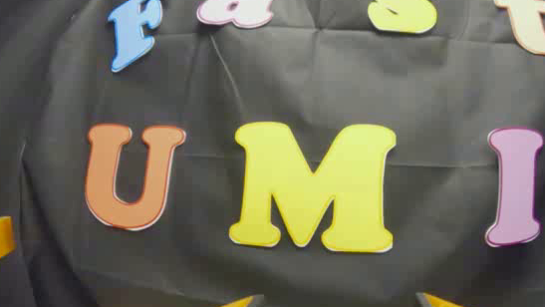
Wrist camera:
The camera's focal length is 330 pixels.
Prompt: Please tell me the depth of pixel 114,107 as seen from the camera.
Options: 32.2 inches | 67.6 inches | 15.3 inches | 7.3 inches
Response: 32.2 inches

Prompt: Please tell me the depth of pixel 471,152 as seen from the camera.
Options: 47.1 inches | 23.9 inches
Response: 23.9 inches

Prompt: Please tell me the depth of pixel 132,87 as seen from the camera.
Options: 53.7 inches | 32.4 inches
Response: 32.4 inches

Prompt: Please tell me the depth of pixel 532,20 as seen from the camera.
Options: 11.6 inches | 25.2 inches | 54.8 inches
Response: 25.2 inches

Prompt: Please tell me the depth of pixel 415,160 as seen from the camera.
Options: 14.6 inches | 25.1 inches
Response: 25.1 inches

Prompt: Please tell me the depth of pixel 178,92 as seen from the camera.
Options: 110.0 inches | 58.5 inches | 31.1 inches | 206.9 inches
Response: 31.1 inches

